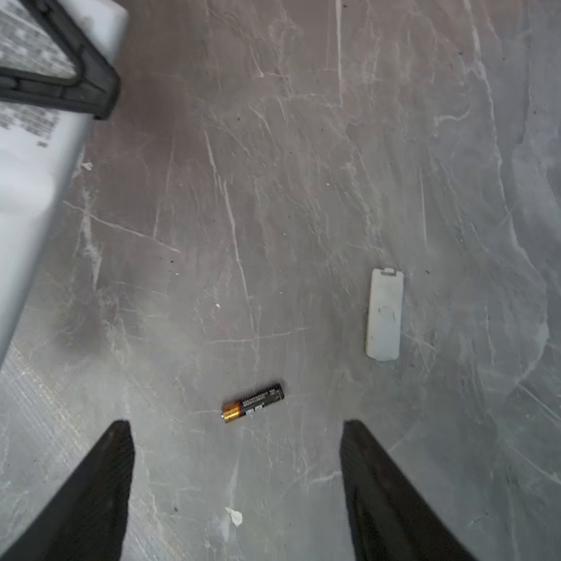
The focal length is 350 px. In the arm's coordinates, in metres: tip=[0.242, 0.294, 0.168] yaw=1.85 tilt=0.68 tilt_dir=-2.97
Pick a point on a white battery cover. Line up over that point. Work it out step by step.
White battery cover: pixel (385, 314)
Going straight down, the gripper lands at: (220, 364)
Error right in the picture ≈ 0.120 m
Error up in the picture ≈ 0.031 m
Picture right, in the arm's axes = (cos(yaw), sin(yaw)) = (cos(1.85), sin(1.85)) = (-0.276, 0.961)
Picture up, in the arm's axes = (-sin(yaw), cos(yaw)) = (-0.961, -0.276)
Move = error right × picture right + error up × picture up = 0.120 × (-0.276, 0.961) + 0.031 × (-0.961, -0.276) = (-0.063, 0.107) m
Goal = tip + move = (0.242, 0.294) + (-0.063, 0.107) = (0.179, 0.401) m
Distance to move = √((-0.063)² + 0.107²) = 0.124 m
Lined up before moving (within 0.02 m)? 0.124 ≥ 0.02, so no
